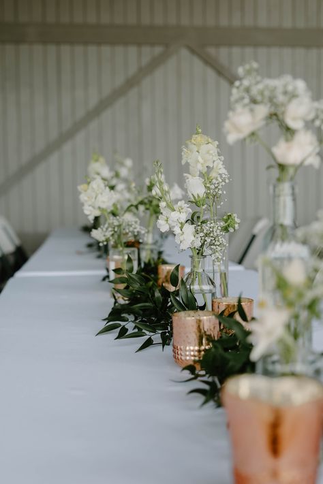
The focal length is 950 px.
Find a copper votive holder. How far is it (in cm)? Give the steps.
Position in the image: (192, 335)
Opposite edges: (179, 365), (203, 311)
Apparent size = √((203 - 179)² + (365 - 311)²) = 59 px
True size ≈ 8.8 cm
Distance = focal length × true size / apparent size = 950 × 8.8 / 59 = 141.7 cm
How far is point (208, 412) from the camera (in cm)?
127.1
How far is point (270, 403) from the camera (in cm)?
98.5
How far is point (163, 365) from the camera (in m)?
1.50
